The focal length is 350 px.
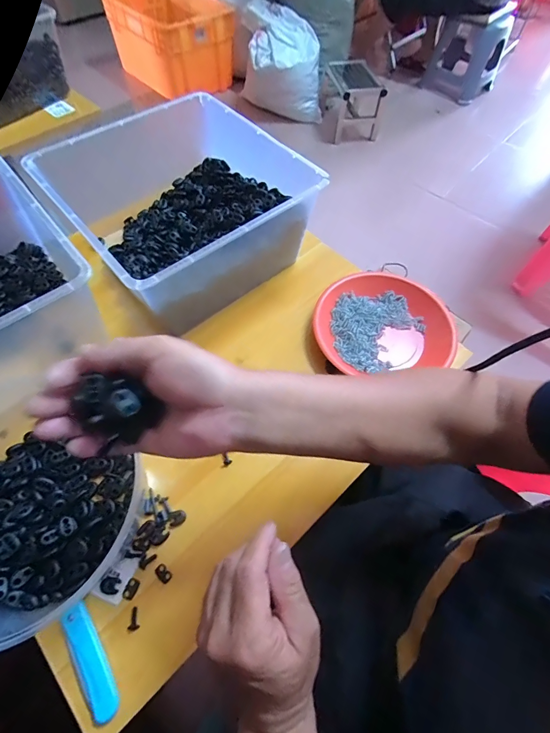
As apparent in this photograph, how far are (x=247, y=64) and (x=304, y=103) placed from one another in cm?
34.9

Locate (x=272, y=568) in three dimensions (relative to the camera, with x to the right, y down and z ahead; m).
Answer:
(-0.002, 0.146, 0.257)

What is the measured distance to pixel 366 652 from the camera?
0.360 m

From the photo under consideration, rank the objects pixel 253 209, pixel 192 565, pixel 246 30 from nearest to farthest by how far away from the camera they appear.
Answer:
pixel 192 565 < pixel 253 209 < pixel 246 30

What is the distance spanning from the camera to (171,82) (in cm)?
172.7

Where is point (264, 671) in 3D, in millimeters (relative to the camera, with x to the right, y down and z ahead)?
(-7, 197, 229)

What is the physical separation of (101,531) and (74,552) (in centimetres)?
2.9

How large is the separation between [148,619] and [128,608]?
24mm

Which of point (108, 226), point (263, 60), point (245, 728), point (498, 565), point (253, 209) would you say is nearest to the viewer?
point (245, 728)

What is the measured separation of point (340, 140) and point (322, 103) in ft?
0.781

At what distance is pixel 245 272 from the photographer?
0.504 m

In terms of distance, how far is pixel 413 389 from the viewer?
29.2 centimetres

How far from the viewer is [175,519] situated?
1.281ft

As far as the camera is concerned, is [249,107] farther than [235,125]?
Yes

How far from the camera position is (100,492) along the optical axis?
0.396 m

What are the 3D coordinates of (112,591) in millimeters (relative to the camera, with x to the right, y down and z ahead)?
(-164, 227, 359)

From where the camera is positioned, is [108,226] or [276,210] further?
[108,226]

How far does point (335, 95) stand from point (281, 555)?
1.960 meters

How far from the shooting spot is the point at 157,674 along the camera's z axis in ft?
1.089

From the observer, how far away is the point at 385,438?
27.0cm

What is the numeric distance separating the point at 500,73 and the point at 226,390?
2.860 m

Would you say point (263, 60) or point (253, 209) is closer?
point (253, 209)

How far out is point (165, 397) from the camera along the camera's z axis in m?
0.234
